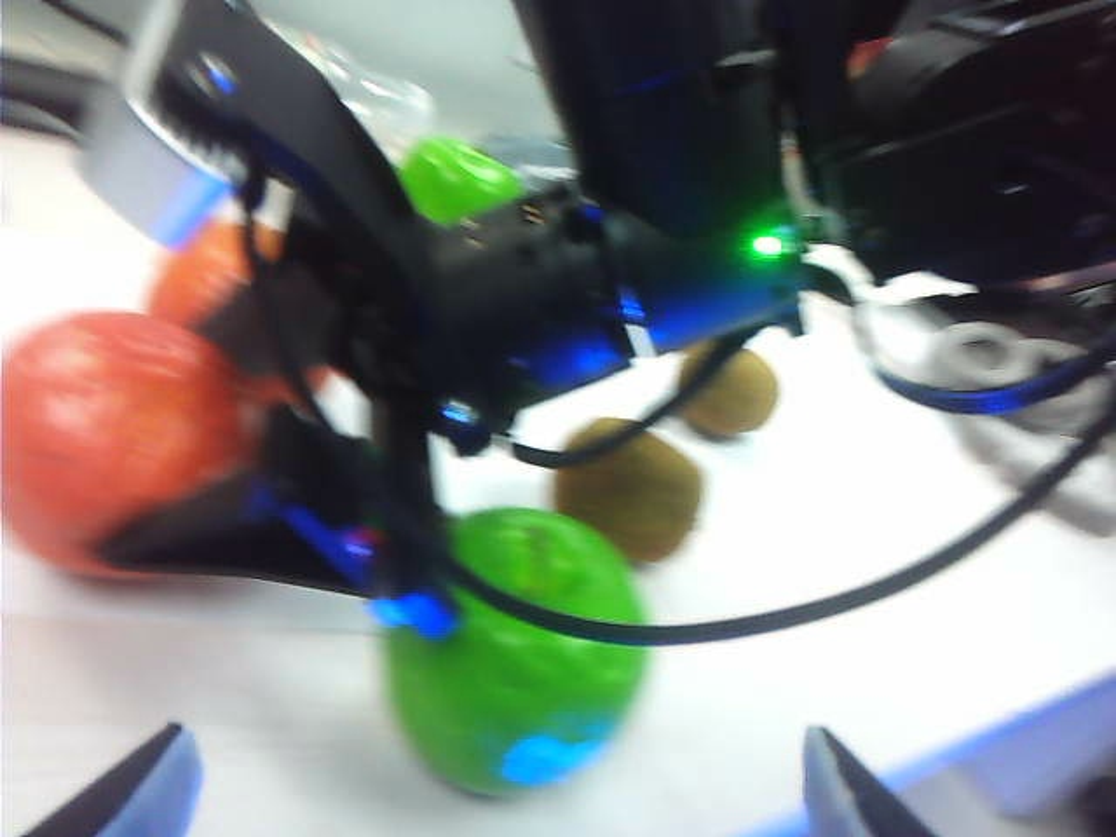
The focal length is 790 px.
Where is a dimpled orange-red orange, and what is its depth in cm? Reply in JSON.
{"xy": [126, 417], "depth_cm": 21.2}
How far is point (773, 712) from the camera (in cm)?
31.5
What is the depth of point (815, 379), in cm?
61.6
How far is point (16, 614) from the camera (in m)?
0.228
